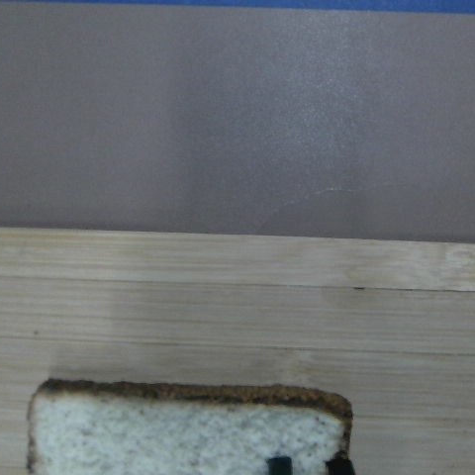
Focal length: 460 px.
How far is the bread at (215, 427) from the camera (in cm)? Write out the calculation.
Physical size ~ 10.9 cm
Opposite edges: (30, 427), (350, 427)
Size in the image = 350 - 30 = 320 px
Distance from the camera = focal length * physical size / size in the image = 460 * 10.9 / 320 = 15.7 cm
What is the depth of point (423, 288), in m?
0.168
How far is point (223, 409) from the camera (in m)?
0.152
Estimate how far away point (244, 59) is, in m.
0.209
